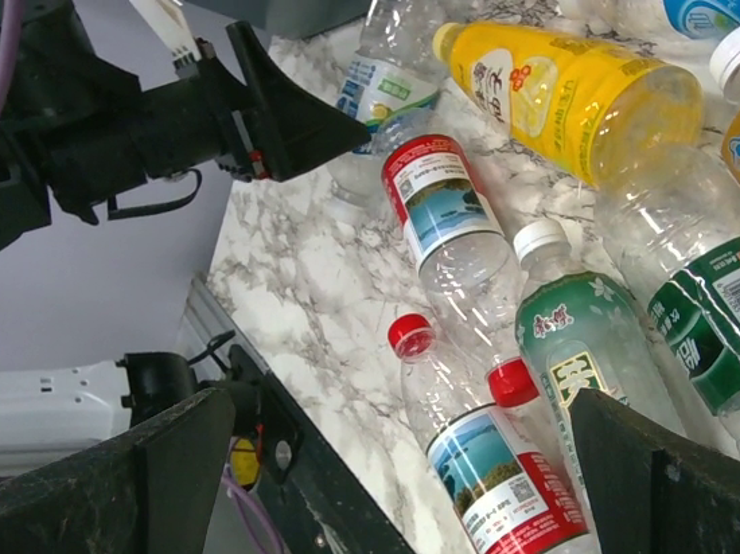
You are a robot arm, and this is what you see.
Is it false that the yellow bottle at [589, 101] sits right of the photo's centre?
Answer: no
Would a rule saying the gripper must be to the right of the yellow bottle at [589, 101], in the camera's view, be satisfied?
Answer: no
